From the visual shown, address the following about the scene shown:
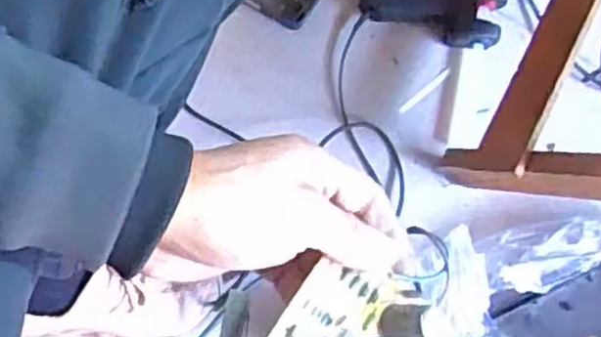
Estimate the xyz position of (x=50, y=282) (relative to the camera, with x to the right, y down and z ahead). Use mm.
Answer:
(-205, 94, 589)

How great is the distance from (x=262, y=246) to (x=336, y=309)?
2.53 inches

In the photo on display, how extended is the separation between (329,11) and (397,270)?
514 millimetres

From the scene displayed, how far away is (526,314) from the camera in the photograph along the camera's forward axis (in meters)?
0.76

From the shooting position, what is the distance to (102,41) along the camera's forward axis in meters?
0.34

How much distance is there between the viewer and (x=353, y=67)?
83.5cm

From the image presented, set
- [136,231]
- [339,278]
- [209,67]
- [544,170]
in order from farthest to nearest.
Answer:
[209,67]
[544,170]
[339,278]
[136,231]

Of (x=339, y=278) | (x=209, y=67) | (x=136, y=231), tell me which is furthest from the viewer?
(x=209, y=67)

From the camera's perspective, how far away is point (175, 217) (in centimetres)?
31.1

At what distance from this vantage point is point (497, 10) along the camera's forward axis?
84.2cm

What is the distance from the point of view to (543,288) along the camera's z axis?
0.73m

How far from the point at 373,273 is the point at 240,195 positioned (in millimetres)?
93

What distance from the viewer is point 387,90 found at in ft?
2.73

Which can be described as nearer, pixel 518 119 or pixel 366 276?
pixel 366 276

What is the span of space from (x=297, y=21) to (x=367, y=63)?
0.09 metres

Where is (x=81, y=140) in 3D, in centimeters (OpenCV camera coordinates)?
(-9.0, -1.2, 29.4)

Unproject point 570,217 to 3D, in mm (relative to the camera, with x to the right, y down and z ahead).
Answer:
(267, 48, 754)

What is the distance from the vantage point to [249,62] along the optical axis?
2.711 ft

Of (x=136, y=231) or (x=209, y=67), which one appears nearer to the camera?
(x=136, y=231)

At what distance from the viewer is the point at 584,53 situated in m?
0.84

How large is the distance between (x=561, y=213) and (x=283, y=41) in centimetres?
34.6

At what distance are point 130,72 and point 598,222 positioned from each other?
545 millimetres

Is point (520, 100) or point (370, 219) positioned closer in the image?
point (370, 219)
